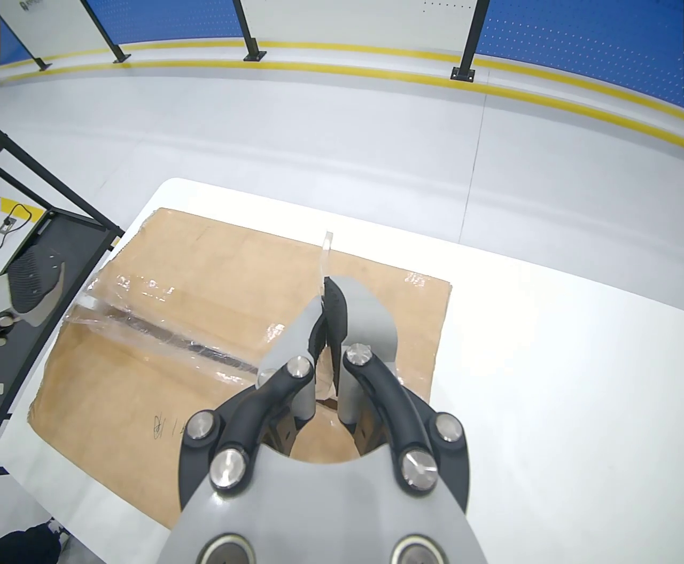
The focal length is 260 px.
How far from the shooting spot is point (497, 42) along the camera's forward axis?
1.36 m

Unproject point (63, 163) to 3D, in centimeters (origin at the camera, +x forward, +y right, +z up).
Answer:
(146.9, -168.9, 74.6)

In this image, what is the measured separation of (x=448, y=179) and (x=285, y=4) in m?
1.62

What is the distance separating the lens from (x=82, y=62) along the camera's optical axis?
192.5 centimetres

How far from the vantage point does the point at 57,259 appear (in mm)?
175

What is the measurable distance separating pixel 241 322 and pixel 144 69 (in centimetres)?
276.2

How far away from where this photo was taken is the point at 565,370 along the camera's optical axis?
32.0 cm

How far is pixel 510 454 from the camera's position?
0.29m

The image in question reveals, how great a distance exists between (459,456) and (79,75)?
136.19 inches

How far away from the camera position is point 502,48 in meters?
1.37

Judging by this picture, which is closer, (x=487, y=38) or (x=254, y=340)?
(x=254, y=340)

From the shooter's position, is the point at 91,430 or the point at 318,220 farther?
the point at 318,220

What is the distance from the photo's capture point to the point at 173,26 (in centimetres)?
168.3

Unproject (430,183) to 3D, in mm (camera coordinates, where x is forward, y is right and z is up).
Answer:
(1227, 457, 470)

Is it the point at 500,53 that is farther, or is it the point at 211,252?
the point at 500,53

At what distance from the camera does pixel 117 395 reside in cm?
20.1

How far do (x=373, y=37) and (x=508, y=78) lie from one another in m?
0.90

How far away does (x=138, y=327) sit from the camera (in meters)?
0.22

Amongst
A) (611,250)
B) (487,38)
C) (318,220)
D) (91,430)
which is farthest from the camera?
(487,38)

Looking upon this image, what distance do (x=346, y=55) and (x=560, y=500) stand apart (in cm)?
230.6

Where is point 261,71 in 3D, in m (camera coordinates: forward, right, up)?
(1.724, -0.520, 1.478)

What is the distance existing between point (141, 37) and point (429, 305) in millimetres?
2934

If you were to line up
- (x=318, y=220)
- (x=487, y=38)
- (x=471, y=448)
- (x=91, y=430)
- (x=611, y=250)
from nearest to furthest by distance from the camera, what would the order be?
(x=91, y=430) → (x=471, y=448) → (x=318, y=220) → (x=611, y=250) → (x=487, y=38)
